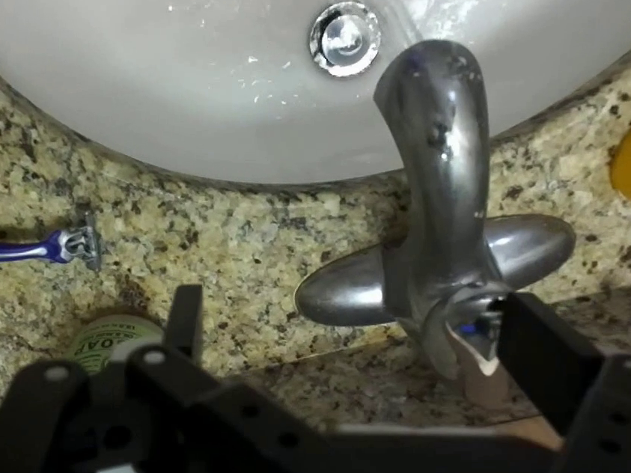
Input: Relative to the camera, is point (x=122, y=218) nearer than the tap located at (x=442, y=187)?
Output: No
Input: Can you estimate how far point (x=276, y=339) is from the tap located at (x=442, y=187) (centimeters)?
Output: Roughly 16.3 cm in a straight line.
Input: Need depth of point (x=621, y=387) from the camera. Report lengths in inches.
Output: Maybe 4.5 in.
